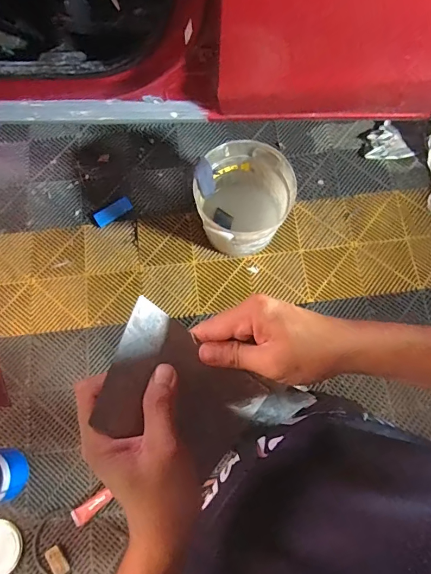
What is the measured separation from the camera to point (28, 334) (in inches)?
53.33

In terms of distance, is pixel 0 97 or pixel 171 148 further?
pixel 171 148

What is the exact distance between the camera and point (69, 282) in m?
1.425

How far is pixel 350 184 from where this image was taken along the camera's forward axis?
1.485 meters

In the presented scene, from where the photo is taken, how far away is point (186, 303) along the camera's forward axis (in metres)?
1.421

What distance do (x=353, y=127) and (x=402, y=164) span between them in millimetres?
218

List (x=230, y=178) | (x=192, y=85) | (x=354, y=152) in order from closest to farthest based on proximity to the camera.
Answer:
1. (x=192, y=85)
2. (x=230, y=178)
3. (x=354, y=152)

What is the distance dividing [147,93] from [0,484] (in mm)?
1189

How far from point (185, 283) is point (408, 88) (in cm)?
88.0

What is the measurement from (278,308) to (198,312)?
43.41 inches

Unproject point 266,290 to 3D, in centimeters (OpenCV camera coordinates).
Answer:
(18.0, 1.3, 142.4)

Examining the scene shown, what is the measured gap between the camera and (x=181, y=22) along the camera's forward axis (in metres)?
1.010

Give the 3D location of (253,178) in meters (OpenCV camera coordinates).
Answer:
(0.126, -0.362, 1.354)

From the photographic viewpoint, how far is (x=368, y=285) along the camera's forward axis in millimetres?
1405

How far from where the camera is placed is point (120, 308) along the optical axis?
141.7 centimetres

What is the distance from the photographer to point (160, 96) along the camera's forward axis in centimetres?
120.0

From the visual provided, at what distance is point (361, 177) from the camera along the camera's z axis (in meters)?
1.483

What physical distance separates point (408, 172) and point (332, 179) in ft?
0.864

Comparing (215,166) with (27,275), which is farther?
(27,275)

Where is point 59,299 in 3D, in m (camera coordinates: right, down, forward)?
(-0.542, 0.045, 1.408)

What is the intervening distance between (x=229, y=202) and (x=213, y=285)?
0.294 m

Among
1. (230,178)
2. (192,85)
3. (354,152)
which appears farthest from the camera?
(354,152)

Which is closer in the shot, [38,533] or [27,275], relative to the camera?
[38,533]
